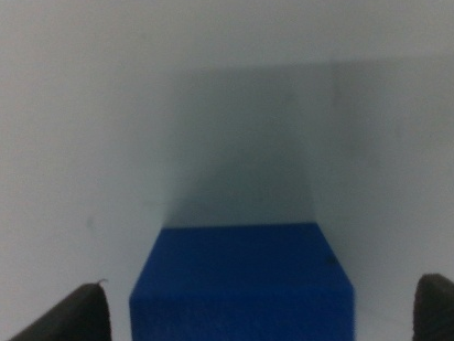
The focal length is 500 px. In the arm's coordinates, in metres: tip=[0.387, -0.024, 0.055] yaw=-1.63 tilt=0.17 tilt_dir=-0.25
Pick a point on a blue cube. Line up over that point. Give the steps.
Blue cube: at (244, 310)
Going straight down, the gripper lands at: (265, 311)
Gap right in the image ≈ -0.005 m
Gap up in the image ≈ 0.003 m
Image right, in the arm's axes = (cos(yaw), sin(yaw)) = (cos(-1.63), sin(-1.63)) = (-0.059, -0.998)
Image up, in the arm's axes = (-sin(yaw), cos(yaw)) = (0.998, -0.059)
Move = gap right × image right + gap up × image up = -0.005 × (-0.059, -0.998) + 0.003 × (0.998, -0.059) = (0.003, 0.005) m
Goal = tip + move = (0.387, -0.024) + (0.003, 0.005) = (0.390, -0.019) m
Distance to move = √(0.003² + 0.005²) = 0.006 m
Lined up before the move (within 0.02 m)? 0.006 < 0.02, so yes
